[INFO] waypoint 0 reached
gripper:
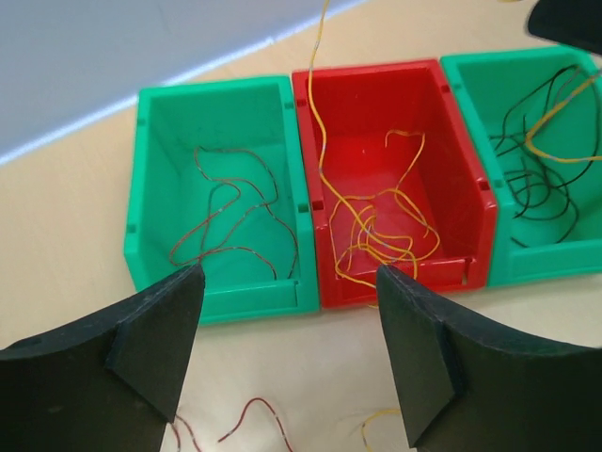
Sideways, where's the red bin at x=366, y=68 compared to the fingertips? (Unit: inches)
2.2 inches to the right.

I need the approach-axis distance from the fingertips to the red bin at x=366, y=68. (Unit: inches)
7.9 inches.

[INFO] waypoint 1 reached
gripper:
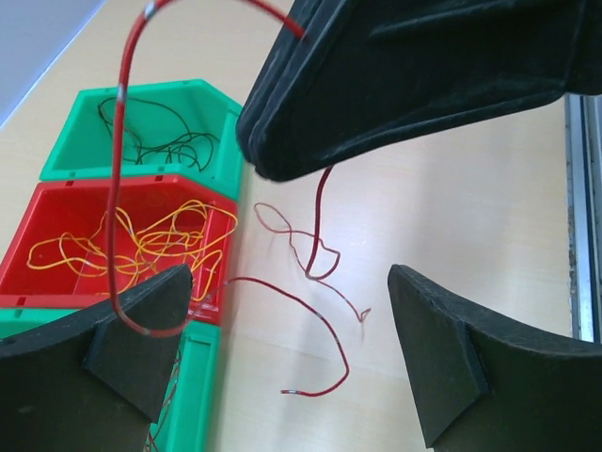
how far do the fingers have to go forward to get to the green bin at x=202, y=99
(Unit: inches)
10.8 inches.

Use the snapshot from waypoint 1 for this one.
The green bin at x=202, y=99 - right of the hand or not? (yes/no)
No.

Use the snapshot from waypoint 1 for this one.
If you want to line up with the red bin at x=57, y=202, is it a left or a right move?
Left.

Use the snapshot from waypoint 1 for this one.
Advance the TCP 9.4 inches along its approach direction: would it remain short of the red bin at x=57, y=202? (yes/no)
No.

